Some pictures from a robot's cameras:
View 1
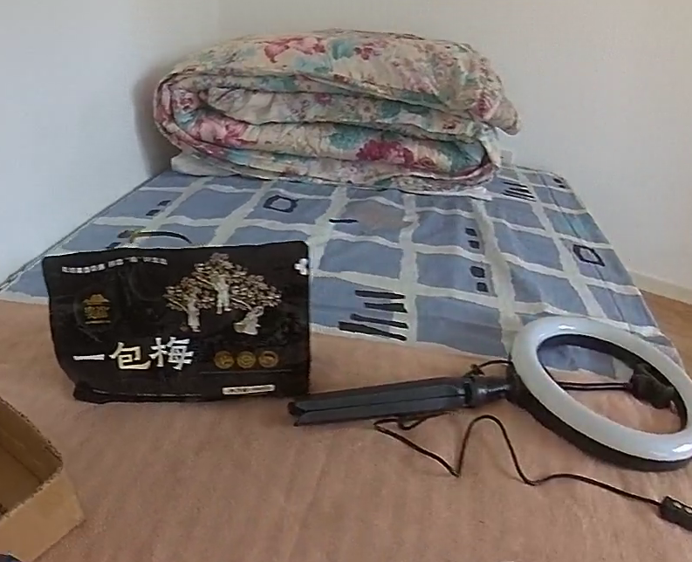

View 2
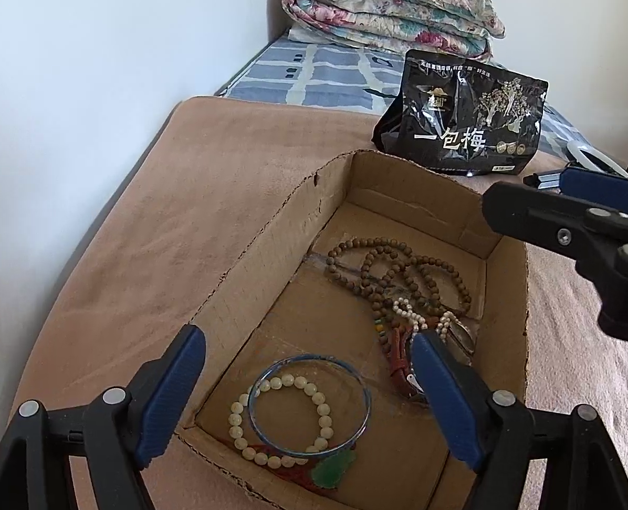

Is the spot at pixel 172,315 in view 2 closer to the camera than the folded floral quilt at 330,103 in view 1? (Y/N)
Y.
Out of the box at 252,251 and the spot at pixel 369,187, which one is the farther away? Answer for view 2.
The spot at pixel 369,187.
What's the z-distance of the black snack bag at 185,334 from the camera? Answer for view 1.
45.9 cm.
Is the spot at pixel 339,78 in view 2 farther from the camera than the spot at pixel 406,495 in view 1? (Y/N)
Y.
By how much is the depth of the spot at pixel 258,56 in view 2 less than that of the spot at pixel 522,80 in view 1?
64.0 cm.
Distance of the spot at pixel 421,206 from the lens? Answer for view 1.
105.8 cm.
